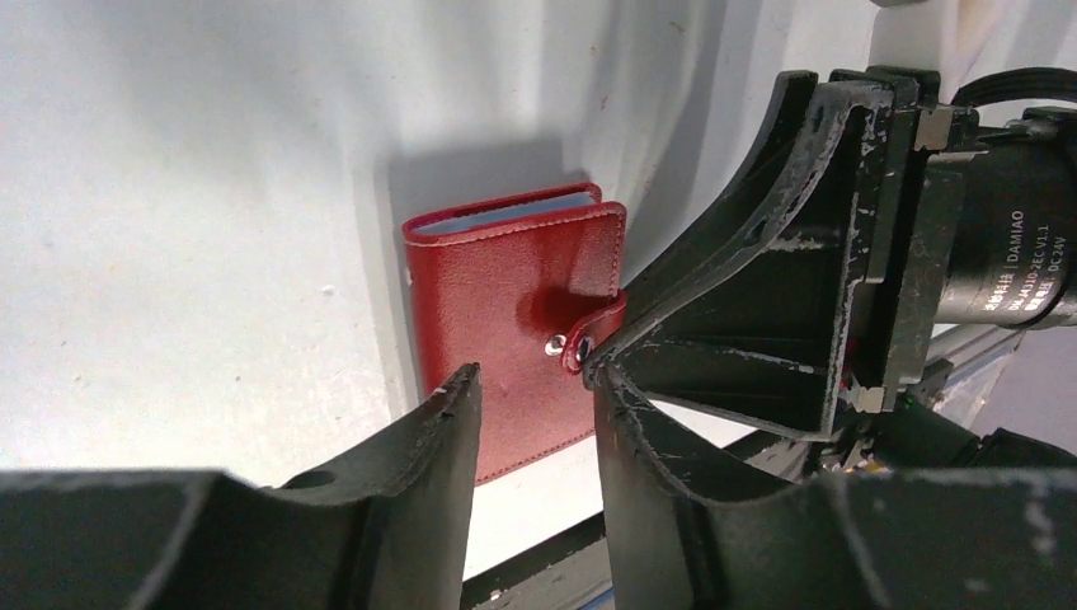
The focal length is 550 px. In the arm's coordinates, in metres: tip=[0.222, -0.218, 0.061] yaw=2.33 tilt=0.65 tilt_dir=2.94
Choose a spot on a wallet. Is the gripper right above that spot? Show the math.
Wallet: at (513, 257)
Where the gripper would land: (474, 315)
Offset right in the picture ≈ 0.014 m
Offset up in the picture ≈ 0.017 m
Picture right, in the arm's axes = (cos(yaw), sin(yaw)) = (cos(2.33), sin(2.33)) = (-0.688, 0.725)
Picture up, in the arm's axes = (-sin(yaw), cos(yaw)) = (-0.725, -0.688)
Move = offset right × picture right + offset up × picture up = 0.014 × (-0.688, 0.725) + 0.017 × (-0.725, -0.688) = (-0.022, -0.002) m
Goal = tip + move = (0.222, -0.218) + (-0.022, -0.002) = (0.200, -0.220) m
Distance to move = √((-0.022)² + (-0.002)²) = 0.022 m
Lined up (within 0.02 m)? 0.022 ≥ 0.02, so no
